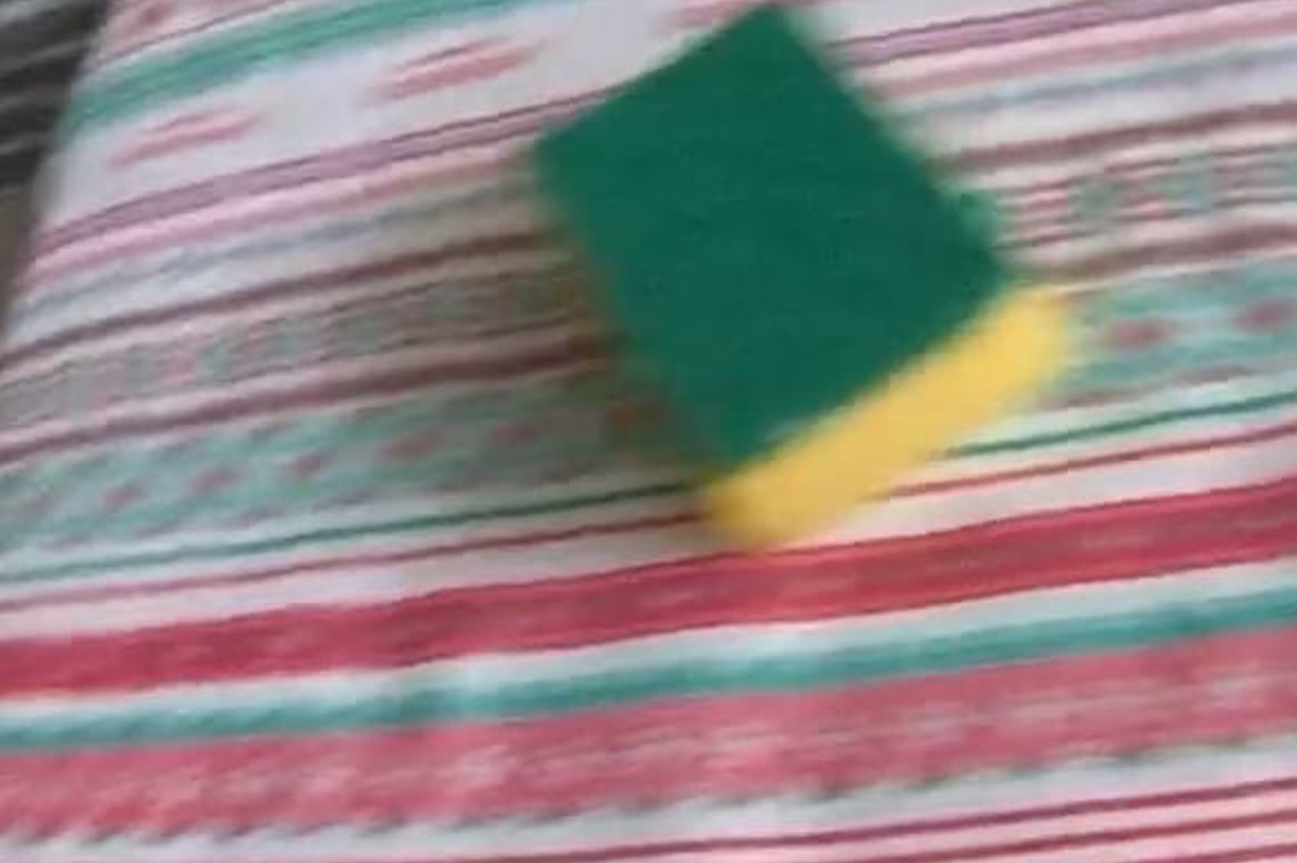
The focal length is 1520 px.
object width the green-and-yellow rectangular sponge (centimetres) ... 5.6
true distance the green-and-yellow rectangular sponge at [797, 265] to the desk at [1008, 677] (centimetres) ... 6.9
depth at the green-and-yellow rectangular sponge (centimetres) ... 23.0
